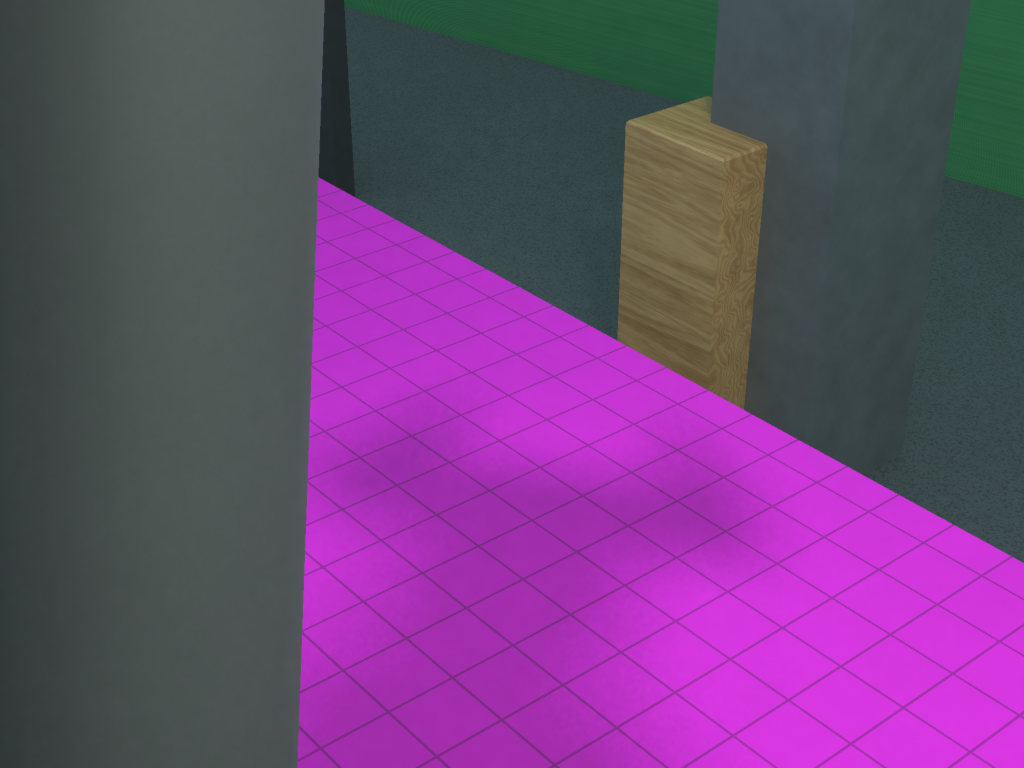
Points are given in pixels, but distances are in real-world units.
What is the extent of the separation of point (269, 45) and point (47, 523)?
0.249 feet

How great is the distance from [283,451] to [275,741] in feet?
0.173

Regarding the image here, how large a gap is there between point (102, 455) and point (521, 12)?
4.180m

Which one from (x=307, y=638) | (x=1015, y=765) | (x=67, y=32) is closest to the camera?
(x=67, y=32)

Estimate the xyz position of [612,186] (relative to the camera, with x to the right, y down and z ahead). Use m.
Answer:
(0.231, -0.455, 3.522)

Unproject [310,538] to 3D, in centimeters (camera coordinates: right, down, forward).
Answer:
(-10.2, 7.8, 77.3)

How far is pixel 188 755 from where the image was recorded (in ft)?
0.789

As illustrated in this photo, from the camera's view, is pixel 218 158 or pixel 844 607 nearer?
pixel 218 158

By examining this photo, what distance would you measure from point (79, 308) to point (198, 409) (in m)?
0.023

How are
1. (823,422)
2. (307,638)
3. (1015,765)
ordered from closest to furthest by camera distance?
(1015,765)
(307,638)
(823,422)

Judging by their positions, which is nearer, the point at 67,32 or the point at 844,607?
the point at 67,32

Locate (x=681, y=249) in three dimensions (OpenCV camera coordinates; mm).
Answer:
(252, -200, 2276)

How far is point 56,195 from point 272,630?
80mm

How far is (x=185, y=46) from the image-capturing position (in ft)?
0.665

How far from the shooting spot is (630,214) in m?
2.342

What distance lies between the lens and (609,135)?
3.799 metres

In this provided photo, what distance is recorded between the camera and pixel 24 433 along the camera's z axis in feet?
0.715

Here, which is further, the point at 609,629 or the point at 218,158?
the point at 609,629

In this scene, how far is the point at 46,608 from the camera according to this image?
0.745 feet

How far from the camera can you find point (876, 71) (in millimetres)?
2078

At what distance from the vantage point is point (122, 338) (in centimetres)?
21.3

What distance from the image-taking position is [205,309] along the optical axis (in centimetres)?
21.6

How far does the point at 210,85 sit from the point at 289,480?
67 millimetres
